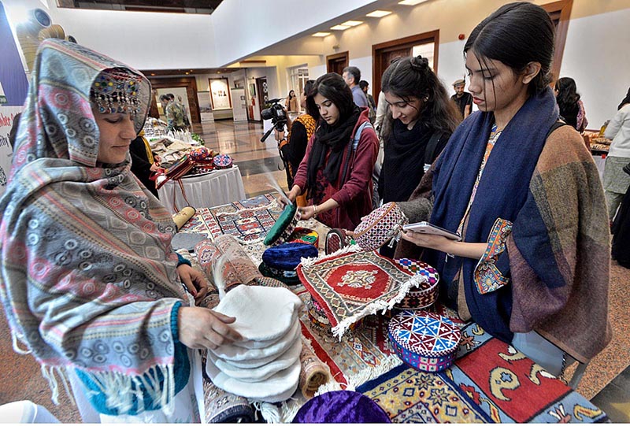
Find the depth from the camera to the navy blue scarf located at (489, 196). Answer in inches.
38.5 inches.
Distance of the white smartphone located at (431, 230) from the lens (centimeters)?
96.8 centimeters.
